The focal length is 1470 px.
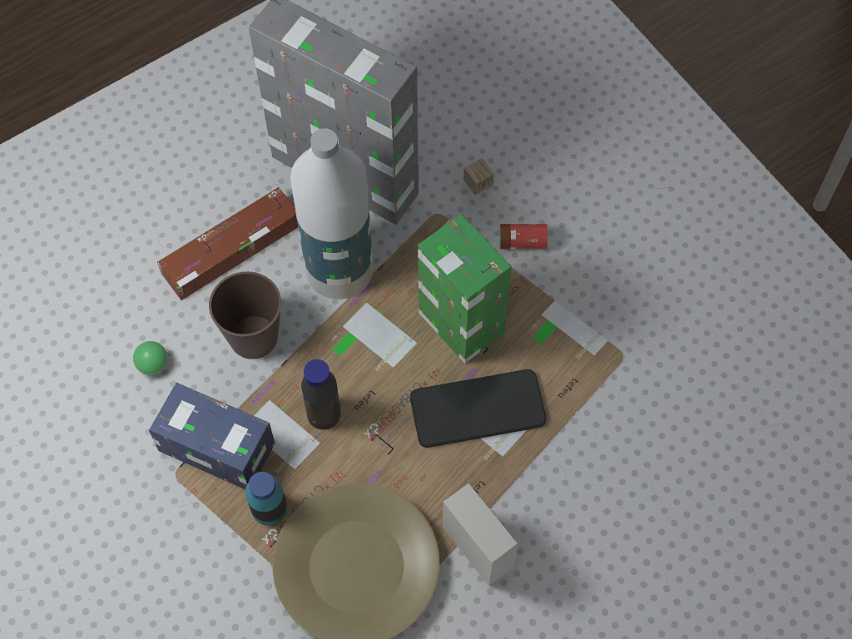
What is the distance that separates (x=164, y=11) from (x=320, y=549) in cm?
169.4

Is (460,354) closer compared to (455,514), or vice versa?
(455,514)

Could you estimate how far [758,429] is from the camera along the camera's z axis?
1.818 metres

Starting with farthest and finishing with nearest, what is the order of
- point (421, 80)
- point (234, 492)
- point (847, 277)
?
point (421, 80), point (847, 277), point (234, 492)

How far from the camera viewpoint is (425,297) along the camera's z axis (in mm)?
1820

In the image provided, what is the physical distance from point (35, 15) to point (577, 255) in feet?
5.425

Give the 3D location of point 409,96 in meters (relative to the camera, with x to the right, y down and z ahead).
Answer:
(-0.019, -0.263, 1.730)

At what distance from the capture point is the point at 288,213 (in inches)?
75.25

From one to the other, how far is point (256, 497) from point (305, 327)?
10.72 inches

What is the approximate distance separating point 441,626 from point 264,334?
16.03 inches

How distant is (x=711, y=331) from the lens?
187.5 cm

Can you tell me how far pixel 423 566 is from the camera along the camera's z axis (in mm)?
1729

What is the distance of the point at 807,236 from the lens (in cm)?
193.4

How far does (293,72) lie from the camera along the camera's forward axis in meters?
1.757

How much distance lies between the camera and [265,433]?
174.4 cm

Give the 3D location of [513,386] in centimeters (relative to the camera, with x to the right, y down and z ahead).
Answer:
(10.9, 8.4, 183.3)

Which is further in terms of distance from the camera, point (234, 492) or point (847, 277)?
point (847, 277)
